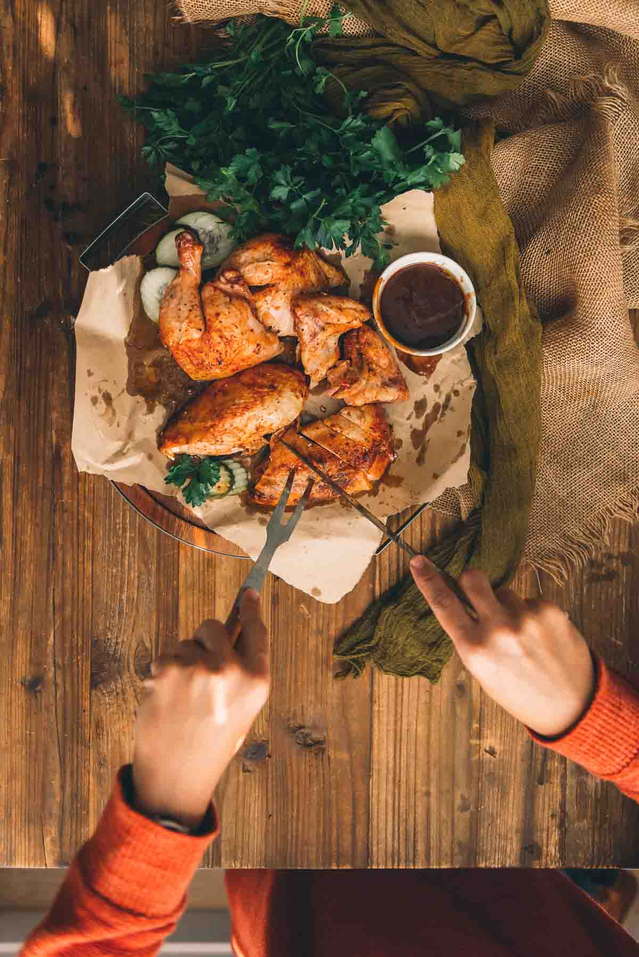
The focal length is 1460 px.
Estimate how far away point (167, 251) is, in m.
1.277
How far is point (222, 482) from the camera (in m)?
1.300
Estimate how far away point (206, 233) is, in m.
1.287
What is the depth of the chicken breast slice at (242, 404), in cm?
127.9
